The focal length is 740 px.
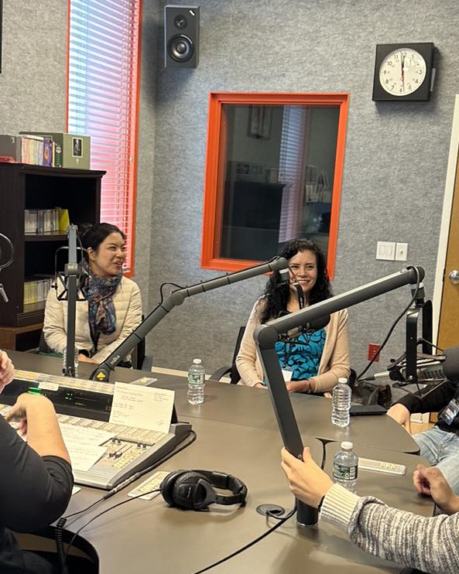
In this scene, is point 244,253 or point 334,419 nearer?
point 334,419

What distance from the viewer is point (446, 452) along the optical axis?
2614 millimetres

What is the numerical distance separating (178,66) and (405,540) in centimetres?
456

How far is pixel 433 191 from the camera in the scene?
486 centimetres

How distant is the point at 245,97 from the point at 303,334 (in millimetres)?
2712

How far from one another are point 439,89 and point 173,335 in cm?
255

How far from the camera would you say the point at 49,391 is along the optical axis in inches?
84.7

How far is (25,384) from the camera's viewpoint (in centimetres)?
229

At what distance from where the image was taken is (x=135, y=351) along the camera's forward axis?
3286 millimetres

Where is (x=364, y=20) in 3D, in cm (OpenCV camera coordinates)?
(90, -176, 489)

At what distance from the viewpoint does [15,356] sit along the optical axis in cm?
280

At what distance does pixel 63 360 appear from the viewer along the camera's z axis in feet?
9.02

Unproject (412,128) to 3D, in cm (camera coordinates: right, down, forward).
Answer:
(120, -104, 487)

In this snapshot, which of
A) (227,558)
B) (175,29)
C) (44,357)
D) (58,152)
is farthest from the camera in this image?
(175,29)

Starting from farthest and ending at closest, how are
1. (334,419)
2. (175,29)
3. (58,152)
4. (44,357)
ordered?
1. (175,29)
2. (58,152)
3. (44,357)
4. (334,419)

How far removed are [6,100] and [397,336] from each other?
284 cm

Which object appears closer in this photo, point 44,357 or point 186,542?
point 186,542

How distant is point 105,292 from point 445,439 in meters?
1.61

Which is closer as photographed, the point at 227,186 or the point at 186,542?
the point at 186,542

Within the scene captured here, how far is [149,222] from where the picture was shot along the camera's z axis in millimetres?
5627

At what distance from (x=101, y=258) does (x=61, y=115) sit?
1.51m

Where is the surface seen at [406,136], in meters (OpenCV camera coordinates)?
(1.17, -1.00, 4.89)

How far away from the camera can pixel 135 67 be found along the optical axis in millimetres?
5254
